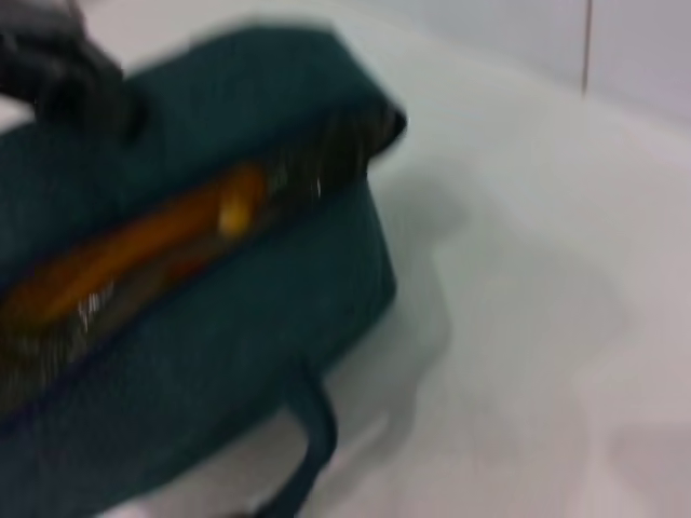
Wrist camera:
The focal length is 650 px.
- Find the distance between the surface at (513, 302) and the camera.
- Around 14.1 inches.
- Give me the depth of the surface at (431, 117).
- Maybe 18.3 inches.
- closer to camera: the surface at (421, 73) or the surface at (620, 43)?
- Going with the surface at (620, 43).
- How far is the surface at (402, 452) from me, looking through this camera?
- Estimated at 12.7 inches.
